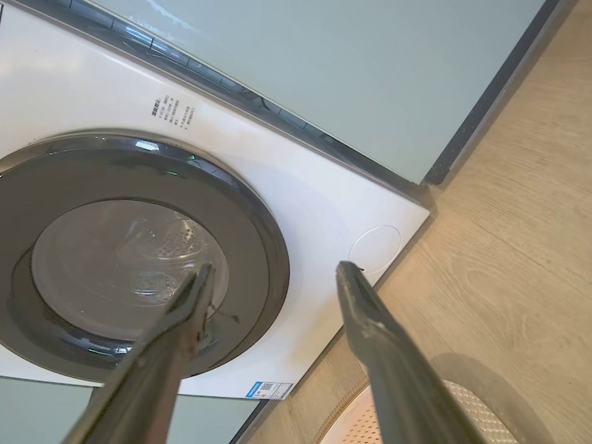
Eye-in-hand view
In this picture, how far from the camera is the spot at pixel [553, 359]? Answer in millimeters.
401
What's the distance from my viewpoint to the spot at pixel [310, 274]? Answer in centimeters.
57.6
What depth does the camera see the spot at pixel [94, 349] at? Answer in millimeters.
501
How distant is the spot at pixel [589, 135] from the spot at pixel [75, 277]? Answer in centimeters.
80.8
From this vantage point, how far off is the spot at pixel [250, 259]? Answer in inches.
19.1
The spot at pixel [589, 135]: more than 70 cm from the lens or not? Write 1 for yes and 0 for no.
0
